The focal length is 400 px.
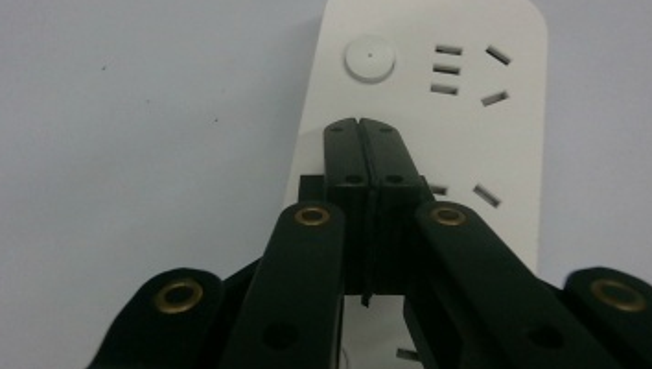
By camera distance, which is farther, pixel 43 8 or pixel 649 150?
pixel 43 8

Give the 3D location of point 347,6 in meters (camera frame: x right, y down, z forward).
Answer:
(0.007, -0.054, 0.120)

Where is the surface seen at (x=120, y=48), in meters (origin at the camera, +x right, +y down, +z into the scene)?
(-0.081, -0.053, 0.156)

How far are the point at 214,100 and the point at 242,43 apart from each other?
1.01 inches

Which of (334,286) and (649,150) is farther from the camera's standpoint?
(649,150)

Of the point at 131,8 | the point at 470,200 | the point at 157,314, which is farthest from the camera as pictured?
the point at 131,8

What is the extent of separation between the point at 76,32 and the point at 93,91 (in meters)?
0.028

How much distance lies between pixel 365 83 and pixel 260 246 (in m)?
0.064

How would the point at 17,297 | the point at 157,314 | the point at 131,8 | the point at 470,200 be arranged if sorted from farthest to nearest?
1. the point at 131,8
2. the point at 17,297
3. the point at 470,200
4. the point at 157,314

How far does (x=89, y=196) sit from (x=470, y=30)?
0.139 metres

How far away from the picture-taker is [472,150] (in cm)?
10.8

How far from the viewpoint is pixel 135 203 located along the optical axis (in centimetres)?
14.1

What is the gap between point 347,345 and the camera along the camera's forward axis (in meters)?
0.098

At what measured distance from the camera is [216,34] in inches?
6.12

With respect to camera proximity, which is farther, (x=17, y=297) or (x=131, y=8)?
(x=131, y=8)

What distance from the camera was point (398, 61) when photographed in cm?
11.5

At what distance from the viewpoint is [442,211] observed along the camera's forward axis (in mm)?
77

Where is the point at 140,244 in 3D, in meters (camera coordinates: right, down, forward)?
(-0.064, 0.021, 0.138)

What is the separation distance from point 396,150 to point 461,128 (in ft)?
0.100

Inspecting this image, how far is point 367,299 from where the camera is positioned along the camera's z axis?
8.4cm

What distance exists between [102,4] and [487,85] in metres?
0.153

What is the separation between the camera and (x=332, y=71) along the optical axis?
11.6 centimetres

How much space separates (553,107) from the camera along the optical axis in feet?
0.476
